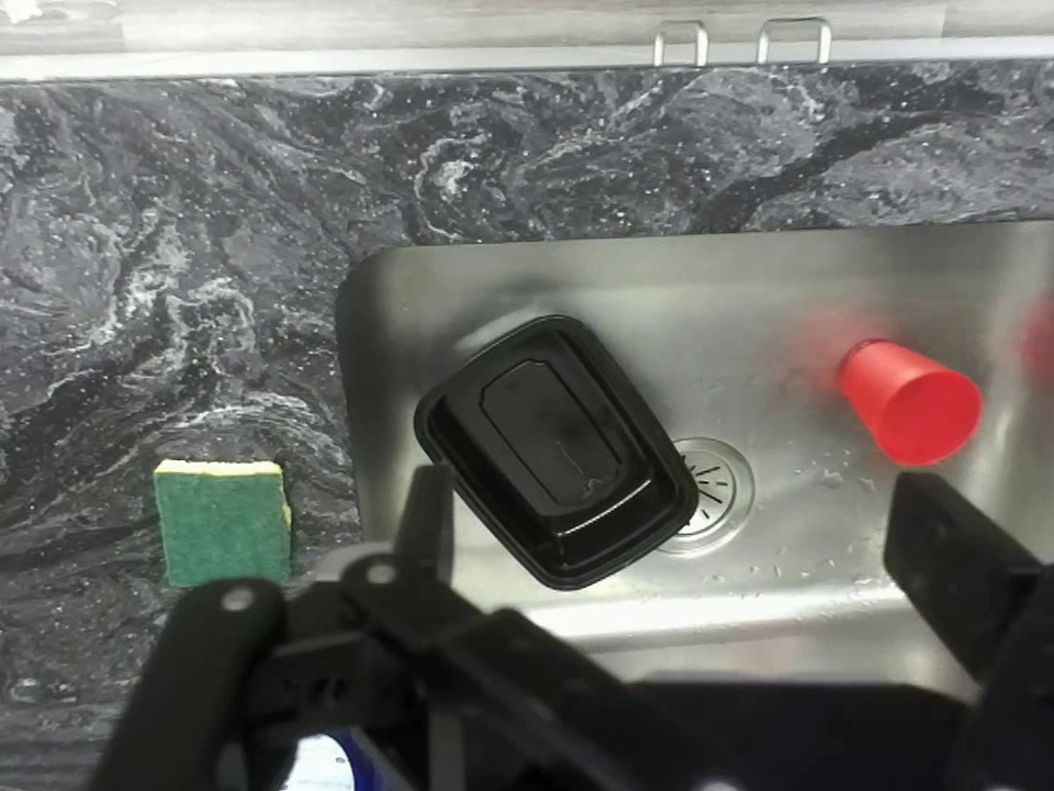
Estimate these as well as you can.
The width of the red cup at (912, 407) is 74 mm.
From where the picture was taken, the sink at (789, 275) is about 600 mm away.
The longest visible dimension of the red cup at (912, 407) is 106 mm.
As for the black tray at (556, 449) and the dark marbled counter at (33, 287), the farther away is the black tray.
